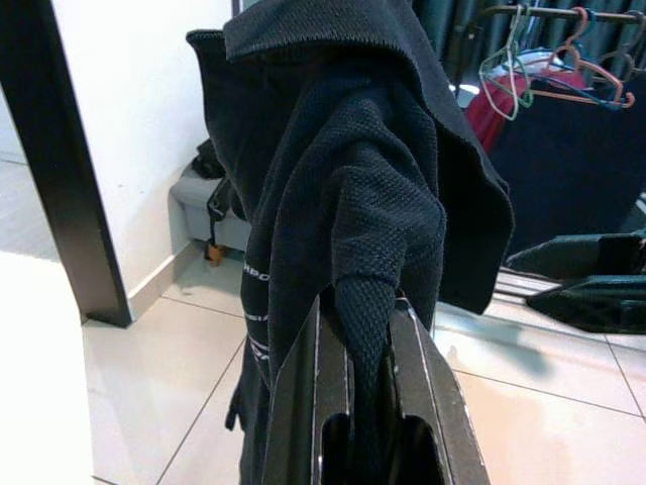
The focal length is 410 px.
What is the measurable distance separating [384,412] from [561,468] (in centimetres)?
109.7

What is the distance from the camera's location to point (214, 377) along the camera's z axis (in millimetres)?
1020

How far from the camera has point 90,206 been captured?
91.8cm

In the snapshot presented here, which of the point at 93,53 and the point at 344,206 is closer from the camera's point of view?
the point at 344,206

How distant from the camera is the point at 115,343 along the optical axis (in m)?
1.071

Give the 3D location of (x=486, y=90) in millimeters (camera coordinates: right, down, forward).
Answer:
(418, -399, 1075)

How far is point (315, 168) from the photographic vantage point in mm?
110

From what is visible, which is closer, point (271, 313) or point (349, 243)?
point (349, 243)

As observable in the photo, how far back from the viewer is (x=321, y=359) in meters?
0.071

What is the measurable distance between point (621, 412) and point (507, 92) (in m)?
0.874

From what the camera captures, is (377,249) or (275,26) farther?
(275,26)

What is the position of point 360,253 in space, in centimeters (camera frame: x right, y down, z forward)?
(0.7, 0.2, 8.4)

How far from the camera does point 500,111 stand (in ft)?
3.243

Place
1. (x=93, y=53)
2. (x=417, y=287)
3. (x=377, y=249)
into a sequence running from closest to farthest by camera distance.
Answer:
(x=377, y=249) < (x=417, y=287) < (x=93, y=53)

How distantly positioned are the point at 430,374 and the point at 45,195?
1090mm

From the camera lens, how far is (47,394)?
92.8 centimetres

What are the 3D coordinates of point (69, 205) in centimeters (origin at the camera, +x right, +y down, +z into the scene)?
(-59.1, -8.2, 92.7)

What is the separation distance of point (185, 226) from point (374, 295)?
127.2cm

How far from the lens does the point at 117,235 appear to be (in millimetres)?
1006

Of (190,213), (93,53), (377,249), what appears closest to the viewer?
(377,249)

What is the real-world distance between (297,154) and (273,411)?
0.267ft

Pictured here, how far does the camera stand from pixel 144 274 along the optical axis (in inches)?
44.80

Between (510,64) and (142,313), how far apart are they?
3.782 ft
